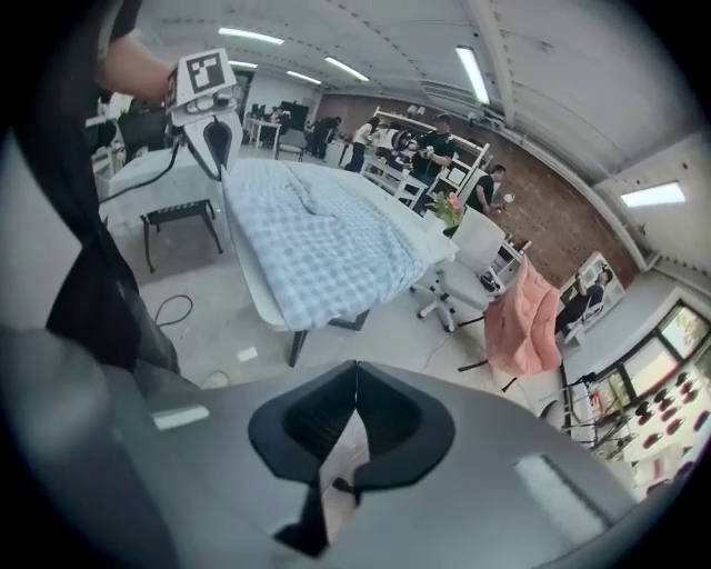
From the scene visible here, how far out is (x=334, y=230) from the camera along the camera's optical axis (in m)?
0.330

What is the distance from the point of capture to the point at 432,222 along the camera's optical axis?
529 millimetres

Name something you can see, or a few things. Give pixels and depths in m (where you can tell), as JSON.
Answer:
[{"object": "pink cloth", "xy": [521, 317]}, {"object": "white chair", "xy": [473, 257], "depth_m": 1.258}]

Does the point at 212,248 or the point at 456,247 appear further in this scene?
the point at 212,248

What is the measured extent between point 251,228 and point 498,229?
1.669m

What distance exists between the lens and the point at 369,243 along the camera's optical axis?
0.333 m

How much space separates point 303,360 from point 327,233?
769 mm

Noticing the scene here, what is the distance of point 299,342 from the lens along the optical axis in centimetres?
65.1

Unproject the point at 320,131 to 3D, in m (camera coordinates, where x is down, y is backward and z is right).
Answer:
(-4.550, -4.132, -1.208)

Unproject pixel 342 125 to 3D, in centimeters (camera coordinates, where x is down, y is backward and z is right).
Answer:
(-527.3, -453.9, -57.8)

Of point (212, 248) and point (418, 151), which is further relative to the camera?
point (418, 151)

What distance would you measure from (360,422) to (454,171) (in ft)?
12.681

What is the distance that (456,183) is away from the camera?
2710 mm

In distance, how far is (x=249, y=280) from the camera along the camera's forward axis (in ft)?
0.606

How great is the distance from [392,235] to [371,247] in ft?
0.370

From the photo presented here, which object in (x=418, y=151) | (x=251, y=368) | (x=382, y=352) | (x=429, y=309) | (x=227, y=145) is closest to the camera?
(x=227, y=145)

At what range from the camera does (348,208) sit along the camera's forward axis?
0.427m

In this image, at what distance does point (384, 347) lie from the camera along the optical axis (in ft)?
3.443
